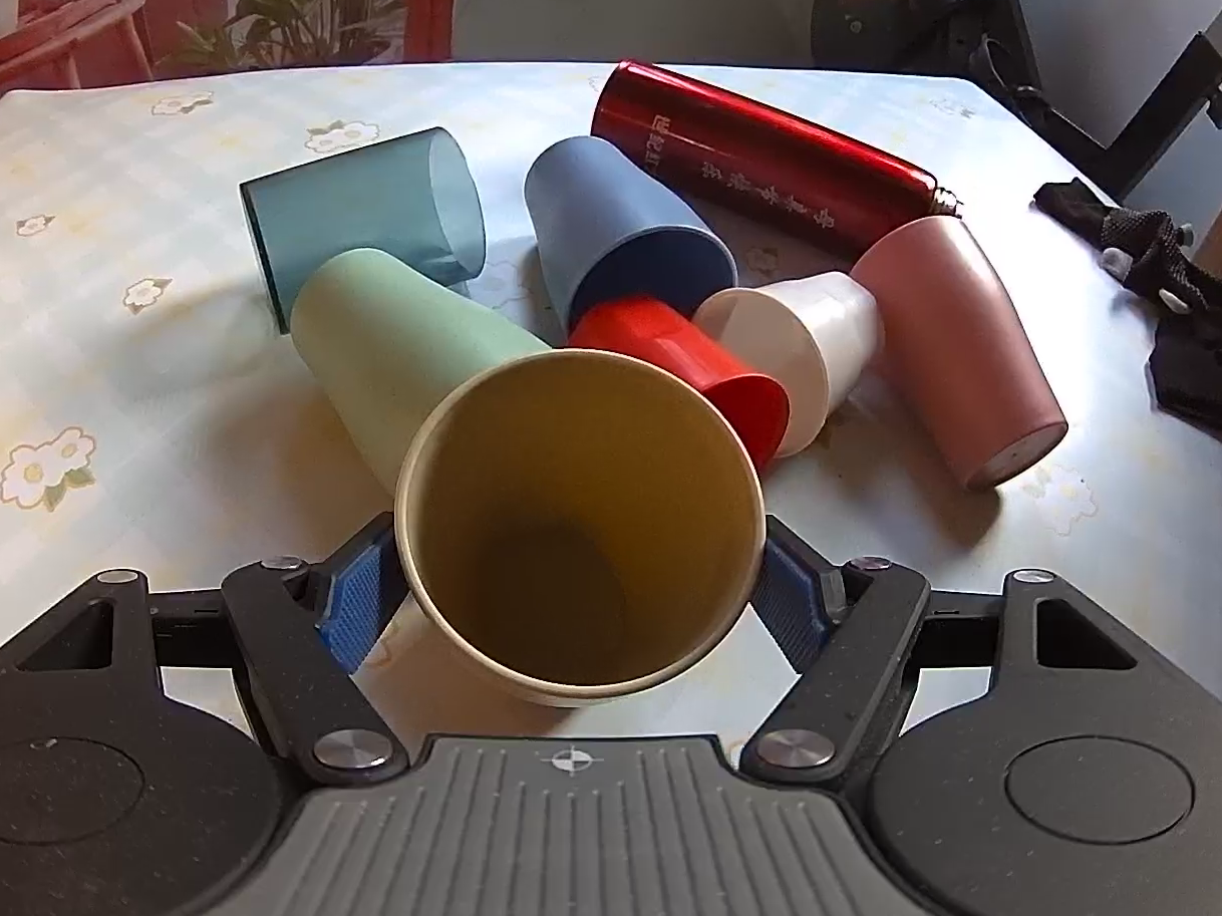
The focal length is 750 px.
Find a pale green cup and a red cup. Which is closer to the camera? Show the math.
Pale green cup: at (384, 339), depth ≈ 23.4 cm
Red cup: at (635, 326), depth ≈ 26.3 cm
Depths: 23.4 < 26.3
Answer: pale green cup
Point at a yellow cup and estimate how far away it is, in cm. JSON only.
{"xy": [618, 476], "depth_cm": 15.7}
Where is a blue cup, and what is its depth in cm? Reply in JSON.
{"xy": [618, 235], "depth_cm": 27.0}
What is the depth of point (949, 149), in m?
0.52
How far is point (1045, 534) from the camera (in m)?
0.28
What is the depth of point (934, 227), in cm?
29.8
